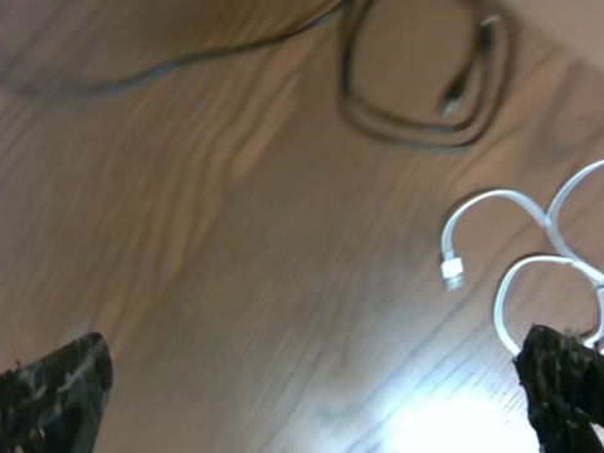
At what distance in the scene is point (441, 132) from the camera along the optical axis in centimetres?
36.6

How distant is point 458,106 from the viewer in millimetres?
364

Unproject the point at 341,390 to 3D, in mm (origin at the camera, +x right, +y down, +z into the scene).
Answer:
(37, 152, 377)

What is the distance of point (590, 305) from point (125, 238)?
431mm

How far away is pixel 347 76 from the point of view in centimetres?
37.2

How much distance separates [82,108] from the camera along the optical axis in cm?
39.3

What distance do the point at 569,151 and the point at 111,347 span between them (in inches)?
18.13

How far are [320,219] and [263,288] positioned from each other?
8.3cm

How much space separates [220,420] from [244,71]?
33.0cm

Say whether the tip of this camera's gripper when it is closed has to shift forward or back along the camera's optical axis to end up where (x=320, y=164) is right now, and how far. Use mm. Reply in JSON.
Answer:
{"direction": "forward", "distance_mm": 280}

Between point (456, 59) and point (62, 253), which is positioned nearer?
point (456, 59)

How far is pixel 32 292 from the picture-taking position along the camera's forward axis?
0.40 m

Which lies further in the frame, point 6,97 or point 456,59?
point 6,97

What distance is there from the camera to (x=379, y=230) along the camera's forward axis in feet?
1.22

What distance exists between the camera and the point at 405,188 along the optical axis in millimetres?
369

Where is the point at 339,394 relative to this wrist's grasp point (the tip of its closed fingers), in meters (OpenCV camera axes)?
(0.034, 0.121, 0.282)

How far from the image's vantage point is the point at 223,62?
38.1cm

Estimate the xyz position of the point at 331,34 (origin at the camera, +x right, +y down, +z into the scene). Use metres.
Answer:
(0.027, -0.176, 0.372)

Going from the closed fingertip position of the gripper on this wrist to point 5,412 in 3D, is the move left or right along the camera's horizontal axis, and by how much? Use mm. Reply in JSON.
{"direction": "left", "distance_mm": 47}

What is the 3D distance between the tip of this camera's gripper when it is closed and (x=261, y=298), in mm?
291

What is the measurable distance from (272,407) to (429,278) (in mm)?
188

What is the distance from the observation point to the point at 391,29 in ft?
1.21

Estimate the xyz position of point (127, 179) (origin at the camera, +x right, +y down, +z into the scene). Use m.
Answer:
(-0.166, -0.045, 0.390)

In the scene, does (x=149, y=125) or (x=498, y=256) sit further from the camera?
(x=149, y=125)

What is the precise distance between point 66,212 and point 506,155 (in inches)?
16.37
